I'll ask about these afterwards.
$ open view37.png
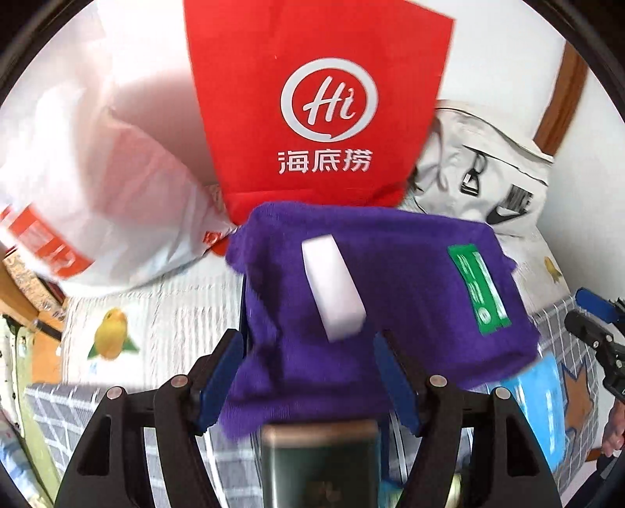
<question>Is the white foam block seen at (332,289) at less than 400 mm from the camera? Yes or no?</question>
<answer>yes</answer>
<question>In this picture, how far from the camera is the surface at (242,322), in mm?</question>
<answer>approx. 195 mm</answer>
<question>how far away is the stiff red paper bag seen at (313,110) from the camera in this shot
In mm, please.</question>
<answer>approx. 175 mm</answer>
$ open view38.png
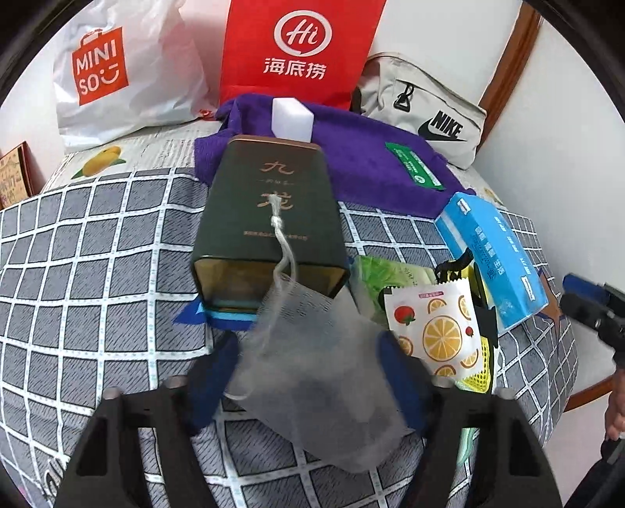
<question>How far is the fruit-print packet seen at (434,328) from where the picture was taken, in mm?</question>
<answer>approx. 119 mm</answer>
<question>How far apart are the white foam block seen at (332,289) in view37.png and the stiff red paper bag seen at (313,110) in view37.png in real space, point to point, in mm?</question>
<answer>approx. 156 mm</answer>
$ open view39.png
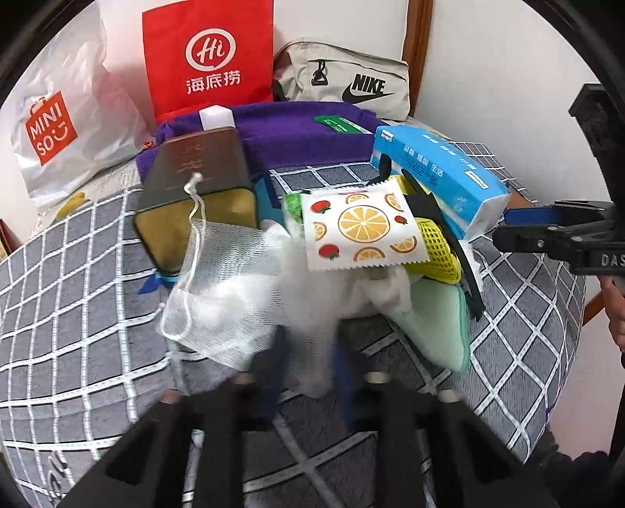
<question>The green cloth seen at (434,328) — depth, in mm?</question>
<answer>approx. 128 mm</answer>
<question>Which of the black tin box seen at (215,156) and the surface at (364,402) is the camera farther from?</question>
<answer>the black tin box seen at (215,156)</answer>
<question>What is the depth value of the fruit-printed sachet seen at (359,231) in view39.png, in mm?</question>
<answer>approx. 125 mm</answer>
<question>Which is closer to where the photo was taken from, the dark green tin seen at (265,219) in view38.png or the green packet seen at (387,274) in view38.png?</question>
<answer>the dark green tin</answer>
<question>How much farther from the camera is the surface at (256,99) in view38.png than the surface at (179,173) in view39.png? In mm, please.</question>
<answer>166 mm</answer>
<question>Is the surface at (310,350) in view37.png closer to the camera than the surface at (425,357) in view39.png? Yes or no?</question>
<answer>no</answer>
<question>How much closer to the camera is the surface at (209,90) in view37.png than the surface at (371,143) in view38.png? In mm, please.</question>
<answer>206 mm</answer>
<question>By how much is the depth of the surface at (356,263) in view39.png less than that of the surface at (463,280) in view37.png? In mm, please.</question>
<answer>144 mm</answer>
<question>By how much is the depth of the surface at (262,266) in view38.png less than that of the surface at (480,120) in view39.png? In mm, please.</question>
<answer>345 mm</answer>
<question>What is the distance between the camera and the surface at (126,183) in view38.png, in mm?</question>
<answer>approx. 166 mm</answer>
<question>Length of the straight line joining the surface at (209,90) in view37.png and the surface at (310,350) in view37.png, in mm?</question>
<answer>approx. 245 mm</answer>
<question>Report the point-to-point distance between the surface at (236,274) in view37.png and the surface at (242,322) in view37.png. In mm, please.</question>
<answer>approx. 77 mm</answer>
